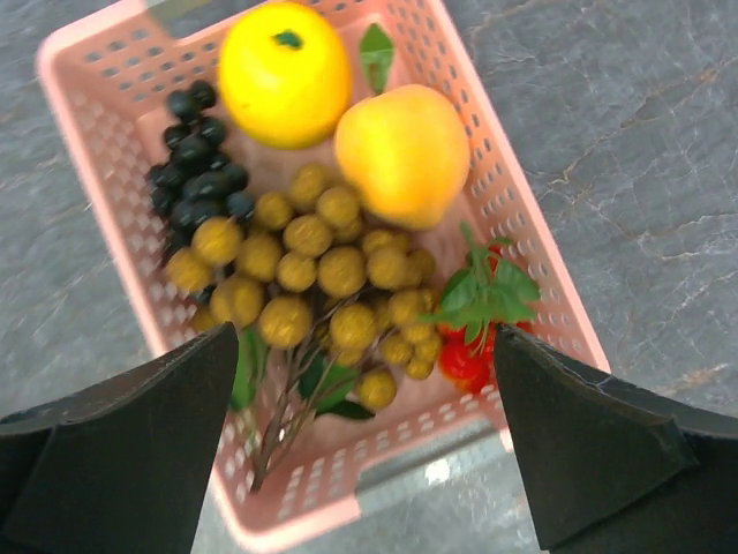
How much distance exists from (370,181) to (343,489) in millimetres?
165

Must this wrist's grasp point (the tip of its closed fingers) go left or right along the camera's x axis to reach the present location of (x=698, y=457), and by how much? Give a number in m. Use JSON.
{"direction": "right", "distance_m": 0.044}

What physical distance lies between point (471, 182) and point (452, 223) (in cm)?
3.1

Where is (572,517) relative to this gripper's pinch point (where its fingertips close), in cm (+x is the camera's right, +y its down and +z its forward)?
(4.4, 3.3, -5.7)

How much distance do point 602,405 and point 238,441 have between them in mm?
219

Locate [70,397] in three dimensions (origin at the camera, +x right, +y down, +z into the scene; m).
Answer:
(-0.058, 0.023, 0.087)

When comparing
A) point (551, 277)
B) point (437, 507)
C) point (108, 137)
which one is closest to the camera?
point (551, 277)

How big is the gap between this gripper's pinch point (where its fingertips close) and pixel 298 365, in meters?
0.122

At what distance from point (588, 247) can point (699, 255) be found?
0.252ft

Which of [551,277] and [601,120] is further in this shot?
[601,120]

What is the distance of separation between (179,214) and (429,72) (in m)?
0.172

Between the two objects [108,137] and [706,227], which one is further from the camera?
[706,227]

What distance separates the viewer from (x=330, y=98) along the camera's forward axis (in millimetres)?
260

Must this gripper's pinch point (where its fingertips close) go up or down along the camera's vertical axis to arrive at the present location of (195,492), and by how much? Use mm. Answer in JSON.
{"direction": "down", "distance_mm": 37}

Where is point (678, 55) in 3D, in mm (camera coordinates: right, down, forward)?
(219, -157, 315)

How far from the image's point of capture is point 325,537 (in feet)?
1.005

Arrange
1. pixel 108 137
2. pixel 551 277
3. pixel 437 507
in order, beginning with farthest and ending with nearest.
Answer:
pixel 437 507 > pixel 108 137 > pixel 551 277

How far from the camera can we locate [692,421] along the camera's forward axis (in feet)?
0.230

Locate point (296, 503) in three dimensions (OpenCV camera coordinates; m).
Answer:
(-0.039, 0.121, 0.241)

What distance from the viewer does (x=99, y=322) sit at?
1.035ft

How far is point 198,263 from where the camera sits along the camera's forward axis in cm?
21.9

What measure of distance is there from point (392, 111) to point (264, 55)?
76 mm

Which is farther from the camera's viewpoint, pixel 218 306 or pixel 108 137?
pixel 108 137

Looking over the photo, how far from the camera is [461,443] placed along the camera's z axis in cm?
23.0

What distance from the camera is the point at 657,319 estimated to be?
307 mm

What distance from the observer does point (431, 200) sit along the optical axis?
0.812ft

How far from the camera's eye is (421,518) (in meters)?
0.305
